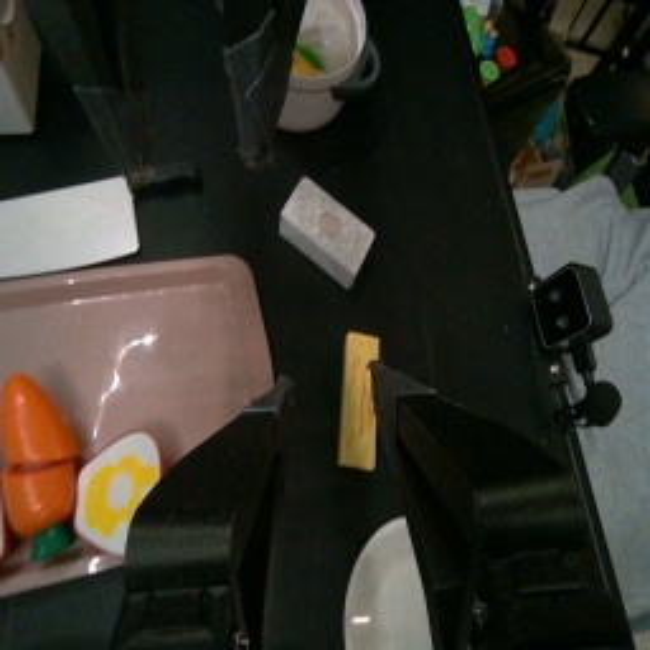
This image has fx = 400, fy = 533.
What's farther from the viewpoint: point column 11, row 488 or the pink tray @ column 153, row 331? pink tray @ column 153, row 331
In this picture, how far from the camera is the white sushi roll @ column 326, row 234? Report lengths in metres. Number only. 0.37
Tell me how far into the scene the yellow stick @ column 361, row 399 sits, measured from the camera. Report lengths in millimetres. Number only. 332
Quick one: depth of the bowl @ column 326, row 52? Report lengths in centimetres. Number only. 42
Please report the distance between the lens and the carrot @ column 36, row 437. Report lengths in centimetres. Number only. 22
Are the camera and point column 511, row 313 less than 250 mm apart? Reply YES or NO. NO.
